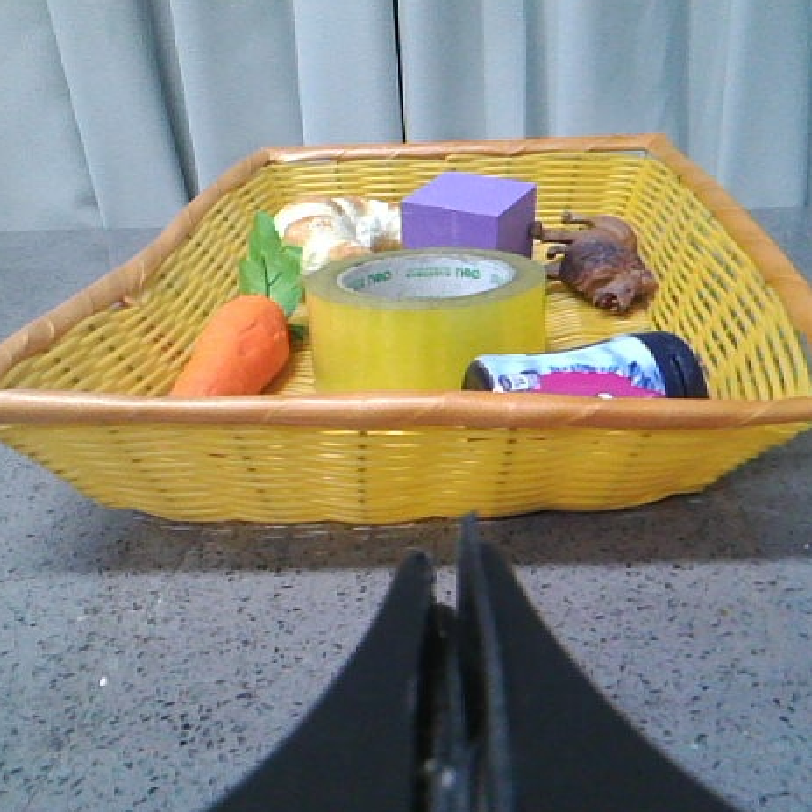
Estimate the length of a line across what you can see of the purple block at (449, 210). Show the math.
True size ≈ 7.8 cm
Edge pixels: (400, 208), (533, 216)
Apparent size = √((533 - 400)² + (216 - 208)²) = 133 px
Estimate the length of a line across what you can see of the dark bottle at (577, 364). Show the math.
True size ≈ 8.1 cm
Edge pixels: (469, 364), (700, 364)
Apparent size = 700 - 469 = 231 px
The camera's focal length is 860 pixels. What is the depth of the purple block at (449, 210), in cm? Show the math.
Depth = focal length · true size / apparent size = 860 · 7.8 / 133 = 50.4 cm
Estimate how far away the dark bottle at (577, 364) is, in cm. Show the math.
Depth = focal length · true size / apparent size = 860 · 8.1 / 231 = 30.2 cm
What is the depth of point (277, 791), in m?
0.065
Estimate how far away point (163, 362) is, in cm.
39.0
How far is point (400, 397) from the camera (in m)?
0.252
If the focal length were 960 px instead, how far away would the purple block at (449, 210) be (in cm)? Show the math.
Depth = focal length · true size / apparent size = 960 · 7.8 / 133 = 56.3 cm
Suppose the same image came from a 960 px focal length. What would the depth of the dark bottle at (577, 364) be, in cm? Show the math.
Depth = focal length · true size / apparent size = 960 · 8.1 / 231 = 33.7 cm
